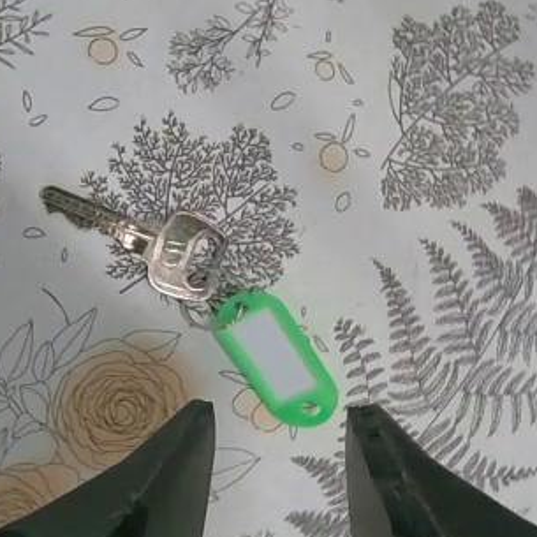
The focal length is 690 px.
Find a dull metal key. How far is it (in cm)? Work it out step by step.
Pixel: (185, 275)
Endpoints: (47, 210), (220, 267)
Apparent size = √((220 - 47)² + (267 - 210)²) = 182 px
Actual size ≈ 5.0 cm
Depth = focal length · actual size / apparent size = 690 · 5.0 / 182 = 19.0 cm
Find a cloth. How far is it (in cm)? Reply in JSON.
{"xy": [525, 147], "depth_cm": 23.0}
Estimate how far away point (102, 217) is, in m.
0.190
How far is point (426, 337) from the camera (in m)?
0.227
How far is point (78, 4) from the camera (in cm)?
18.2
